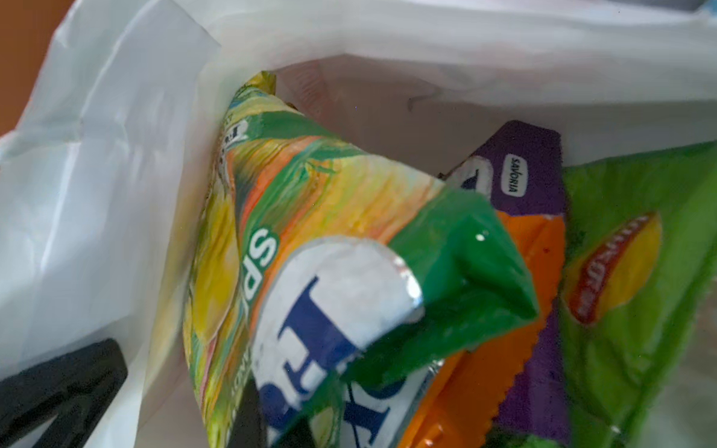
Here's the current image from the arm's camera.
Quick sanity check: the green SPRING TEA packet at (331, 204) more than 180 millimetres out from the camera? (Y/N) N.
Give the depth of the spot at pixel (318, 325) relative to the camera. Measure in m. 0.076 metres.
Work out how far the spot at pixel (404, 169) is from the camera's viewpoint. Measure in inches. 3.6 inches.
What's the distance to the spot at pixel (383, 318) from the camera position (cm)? 7.7 centimetres.
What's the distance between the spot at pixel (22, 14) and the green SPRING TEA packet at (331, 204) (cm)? 56.3 centimetres.
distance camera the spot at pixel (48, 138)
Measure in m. 0.069 metres.
